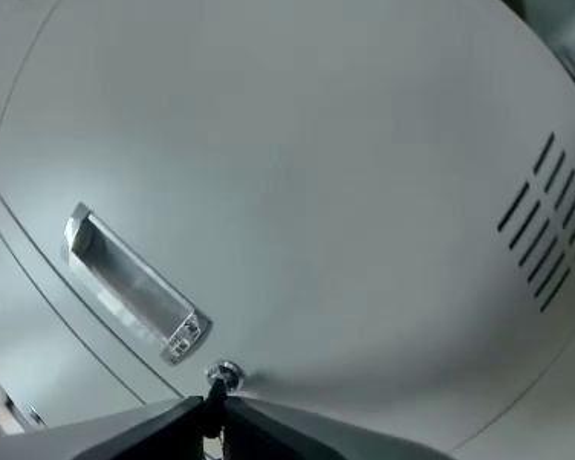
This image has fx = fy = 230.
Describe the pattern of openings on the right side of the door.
There are rows of narrow, dark, parallel slots cut into the door like a vent.
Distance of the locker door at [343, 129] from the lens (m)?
Roughly 0.095 meters from the viewpoint.
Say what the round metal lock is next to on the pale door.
The round metal lock is next to one end of the recessed metal handle.
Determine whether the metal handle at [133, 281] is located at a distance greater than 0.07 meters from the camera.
Yes.
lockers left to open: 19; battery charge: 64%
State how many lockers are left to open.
19 lockers
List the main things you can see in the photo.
A pale grey door with a recessed metal handle, a round lock, vent slots, and a dark gripper at the bottom edge are in view.
